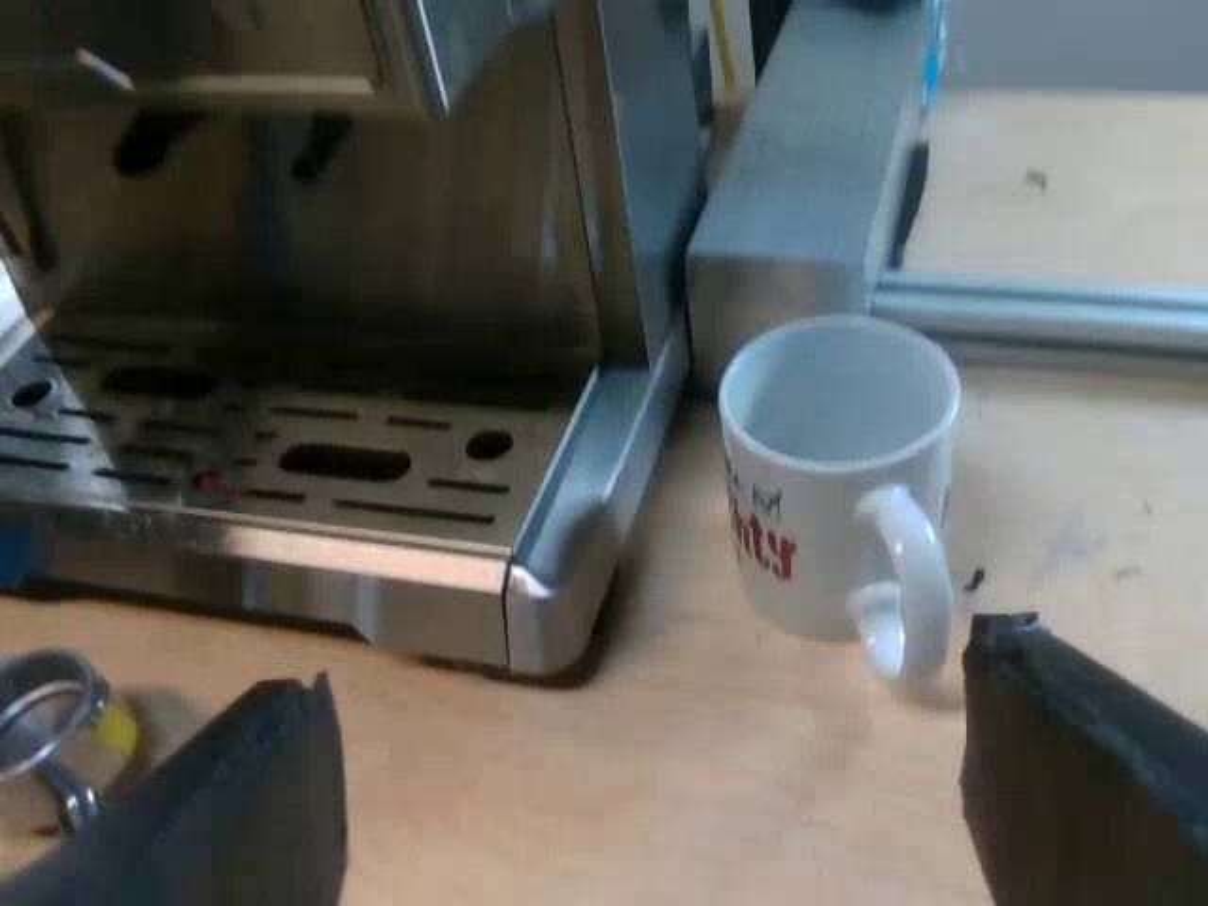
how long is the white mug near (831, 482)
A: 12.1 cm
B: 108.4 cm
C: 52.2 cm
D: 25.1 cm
A
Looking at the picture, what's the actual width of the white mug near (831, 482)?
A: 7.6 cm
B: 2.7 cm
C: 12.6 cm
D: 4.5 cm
A
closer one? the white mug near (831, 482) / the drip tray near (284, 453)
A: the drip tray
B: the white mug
B
